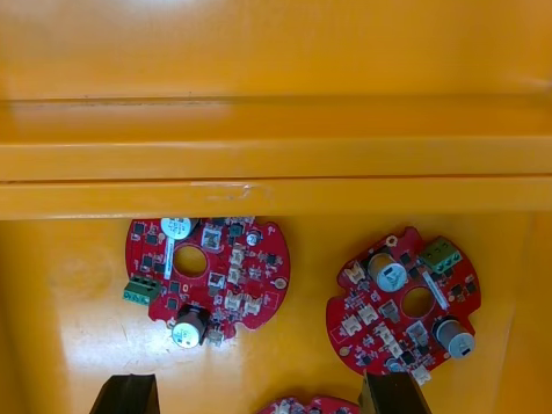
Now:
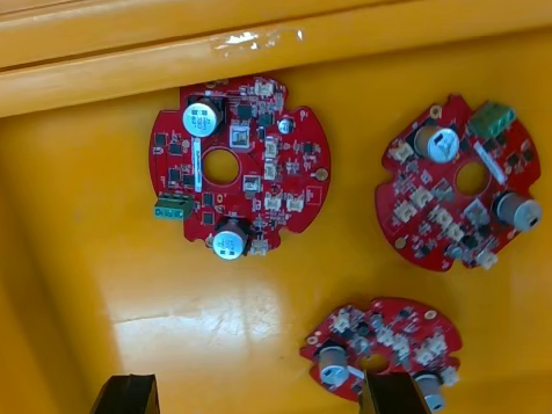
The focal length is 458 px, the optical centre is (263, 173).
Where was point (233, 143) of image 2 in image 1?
[205, 243]
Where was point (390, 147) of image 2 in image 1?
[346, 267]
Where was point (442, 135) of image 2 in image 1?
[392, 268]
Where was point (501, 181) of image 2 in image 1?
[444, 307]
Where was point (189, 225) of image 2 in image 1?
[154, 307]
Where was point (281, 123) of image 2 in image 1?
[249, 236]
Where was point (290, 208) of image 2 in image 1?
[247, 309]
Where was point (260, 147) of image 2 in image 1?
[228, 251]
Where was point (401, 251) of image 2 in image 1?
[344, 358]
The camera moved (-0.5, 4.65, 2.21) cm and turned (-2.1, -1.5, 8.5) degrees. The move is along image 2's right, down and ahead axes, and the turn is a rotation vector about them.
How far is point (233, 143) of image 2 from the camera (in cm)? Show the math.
Match in image 1: (205, 243)
Lens distortion: small
Corrected for the turn = (205, 243) rotated by (2.1, 1.5, -8.5) degrees = (227, 233)
Shift in y = 233 - 143 = 90 px
Pixels from centre = 233 - 173 = 60 px
Depth = (focal length * move down - pixels from centre * move ahead) / shift = (458 * 4.65 - 60 * 2.21) / 90 = (2129.7 - 132.6) / 90 = 1997.1 / 90 = 22.2 cm
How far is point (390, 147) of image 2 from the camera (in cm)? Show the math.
Match in image 1: (346, 267)
Lens distortion: small
Corrected for the turn = (346, 267) rotated by (2.1, 1.5, -8.5) degrees = (370, 236)
Shift in y = 236 - 147 = 89 px
Pixels from centre = 236 - 173 = 63 px
Depth = (focal length * move down - pixels from centre * move ahead) / shift = (458 * 4.65 - 63 * 2.21) / 89 = (2129.7 - 139.23) / 89 = 1990.47 / 89 = 22.4 cm
